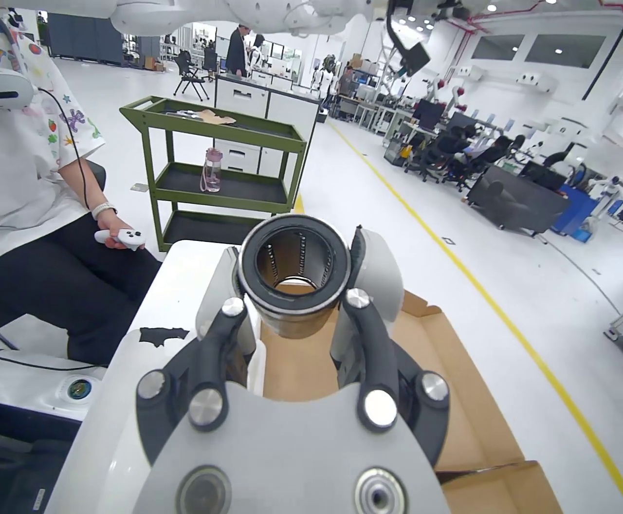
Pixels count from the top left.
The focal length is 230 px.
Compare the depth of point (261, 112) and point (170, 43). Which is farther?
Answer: point (170, 43)
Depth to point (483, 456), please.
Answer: 0.36m
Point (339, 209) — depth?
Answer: 2.12m
